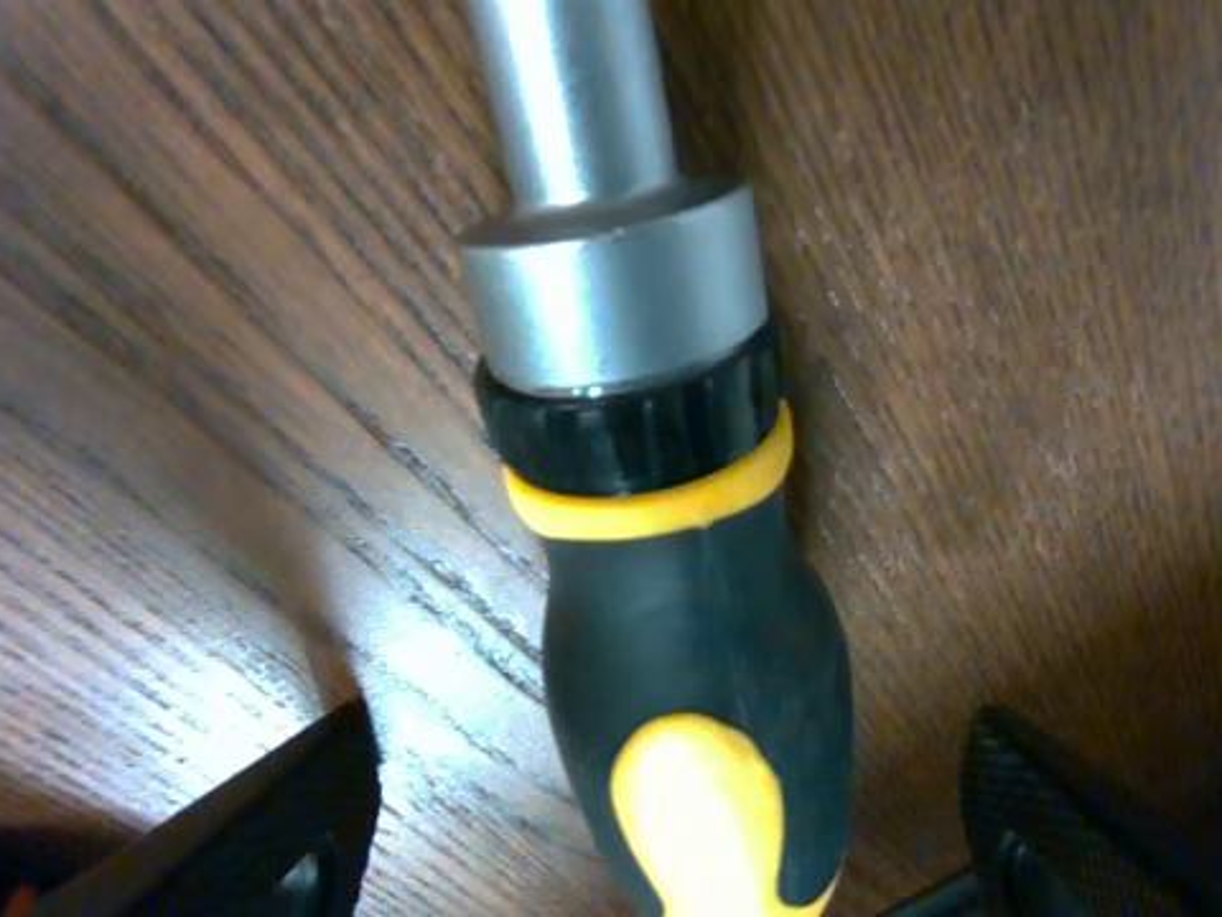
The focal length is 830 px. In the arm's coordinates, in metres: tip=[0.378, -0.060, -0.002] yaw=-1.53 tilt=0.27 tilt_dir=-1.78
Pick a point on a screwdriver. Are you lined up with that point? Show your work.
Screwdriver: pixel (630, 378)
Going straight down, the gripper lands at: (645, 685)
Offset right in the image ≈ -0.006 m
Offset up in the image ≈ 0.053 m
Image right, in the arm's axes = (cos(yaw), sin(yaw)) = (cos(-1.53), sin(-1.53)) = (0.041, -0.999)
Image up, in the arm's axes = (-sin(yaw), cos(yaw)) = (0.999, 0.041)
Move = offset right × image right + offset up × image up = -0.006 × (0.041, -0.999) + 0.053 × (0.999, 0.041) = (0.053, 0.008) m
New position = tip + move = (0.378, -0.060) + (0.053, 0.008) = (0.431, -0.052) m
Length of the move = √(0.053² + 0.008²) = 0.054 m
Lined up (within 0.02 m)? 0.054 ≥ 0.02, so no
